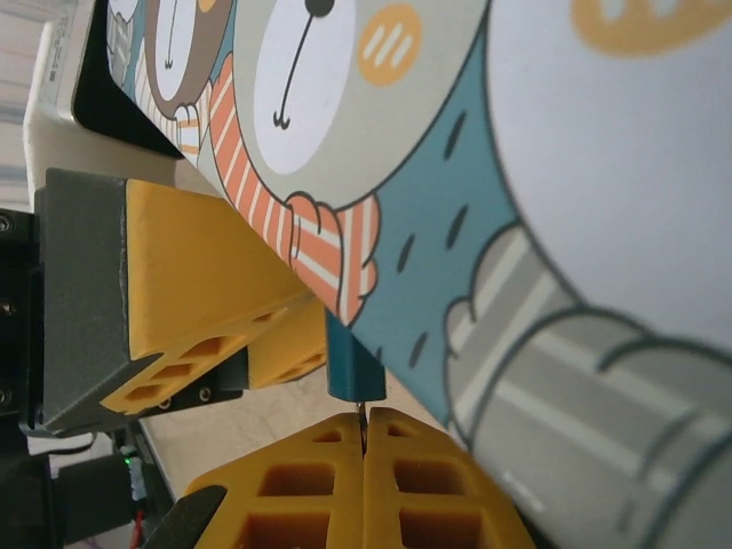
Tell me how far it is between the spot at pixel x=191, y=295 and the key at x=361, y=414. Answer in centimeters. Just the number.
4.0
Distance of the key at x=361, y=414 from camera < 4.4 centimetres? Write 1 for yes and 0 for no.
0
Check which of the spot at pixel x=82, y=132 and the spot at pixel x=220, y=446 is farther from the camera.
spot at pixel x=220, y=446
